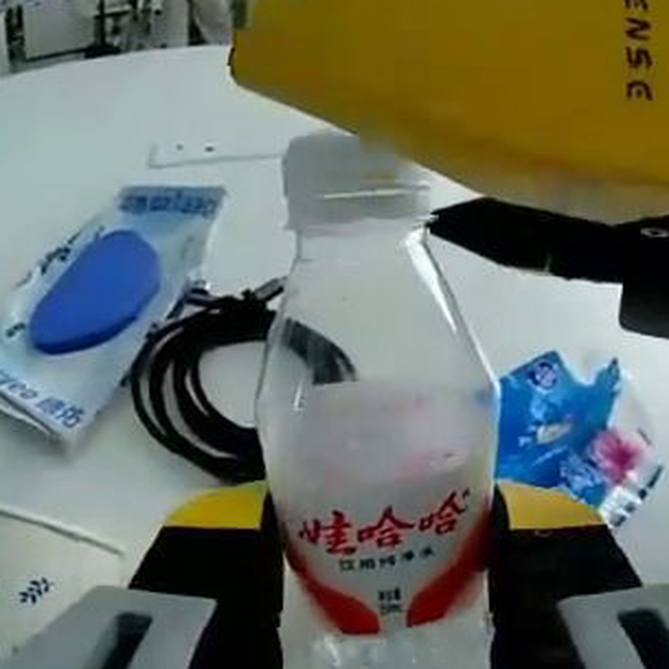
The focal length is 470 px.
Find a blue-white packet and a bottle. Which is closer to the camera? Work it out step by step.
Blue-white packet: pixel (58, 395), depth ≈ 20.0 cm
Bottle: pixel (376, 395), depth ≈ 9.0 cm
Compare the depths: 9.0 < 20.0
Closer to the camera: bottle
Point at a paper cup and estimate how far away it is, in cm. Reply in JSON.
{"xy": [25, 562], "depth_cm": 9.5}
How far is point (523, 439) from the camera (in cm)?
22.0
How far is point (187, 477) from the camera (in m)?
0.192
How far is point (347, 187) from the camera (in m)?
0.087
